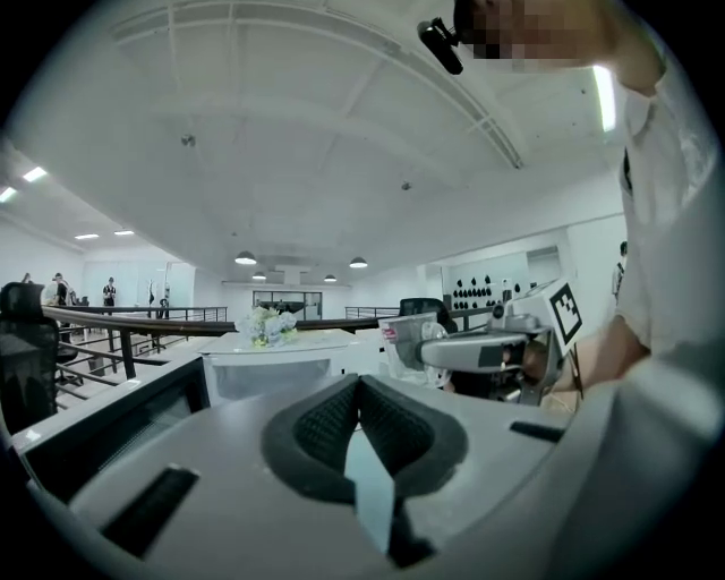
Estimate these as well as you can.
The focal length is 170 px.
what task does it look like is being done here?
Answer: handling a clear plastic container with hand-held grippers
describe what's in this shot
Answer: A fisheye view over dark gripper fingers shows a person with a blurred face beside a second device with a black-and-white square marker, in a white-ceilinged indoor space with railings, office chairs and a few people in the background.
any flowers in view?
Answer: Yes, there's a bunch of pale flowers.
How far does the camera sit from the broad white ceiling at x=340, y=136? Answer in metres. Answer in JSON.
Answer: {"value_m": 2.06}
